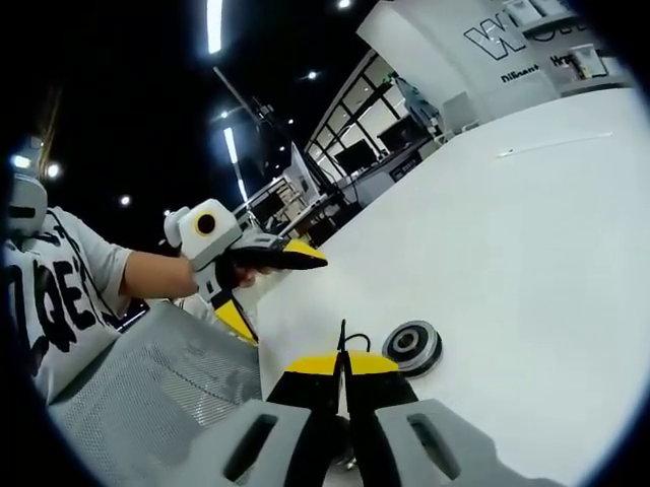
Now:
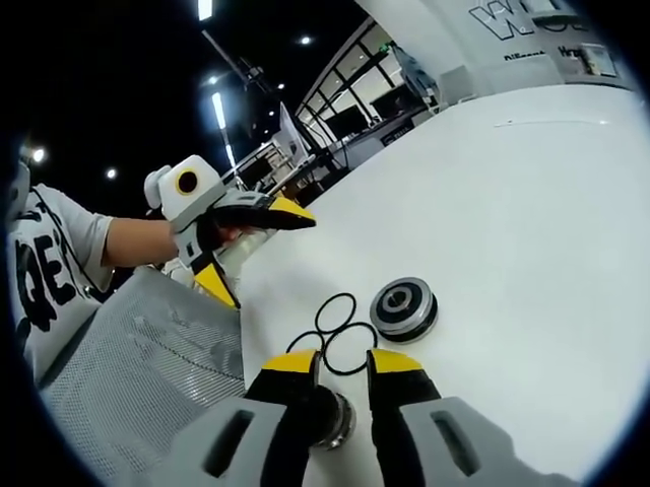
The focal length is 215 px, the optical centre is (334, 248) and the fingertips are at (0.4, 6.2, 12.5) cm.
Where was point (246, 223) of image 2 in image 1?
[262, 264]
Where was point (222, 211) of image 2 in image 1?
[240, 252]
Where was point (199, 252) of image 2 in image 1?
[218, 289]
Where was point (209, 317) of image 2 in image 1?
[227, 351]
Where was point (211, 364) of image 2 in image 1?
[229, 395]
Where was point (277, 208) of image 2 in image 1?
[291, 250]
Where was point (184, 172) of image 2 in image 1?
[202, 215]
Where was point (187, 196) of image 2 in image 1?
[206, 237]
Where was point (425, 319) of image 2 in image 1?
[431, 357]
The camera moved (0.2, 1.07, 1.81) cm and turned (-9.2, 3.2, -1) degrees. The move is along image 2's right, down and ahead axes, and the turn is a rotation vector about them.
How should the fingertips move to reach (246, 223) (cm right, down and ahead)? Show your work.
Match in image 1: (262, 264)
Lens distortion: small
With the camera's turn undone = (262, 264) rotated by (9.2, -3.2, 1) degrees = (248, 228)
Disparity in y = 228 - 223 = 5 px, too small to triangulate
Depth: about 21.5 cm
Right of the camera: about -9.4 cm
Down from the camera: about -2.7 cm
Offset = (right, down, depth) - fingertips = (-9.4, -2.7, 21.5) - (0.4, 6.2, 12.5) = (-9.8, -8.9, 9.0) cm
Would closing now pinch that exact spot? no
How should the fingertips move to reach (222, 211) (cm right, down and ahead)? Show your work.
Match in image 1: (240, 252)
Lens distortion: too large to triangulate
Depth: about 21.3 cm
Right of the camera: about -12.4 cm
Down from the camera: about -4.1 cm
Offset = (right, down, depth) - fingertips = (-12.4, -4.1, 21.3) - (0.4, 6.2, 12.5) = (-12.8, -10.3, 8.8) cm
Would closing now pinch that exact spot? no
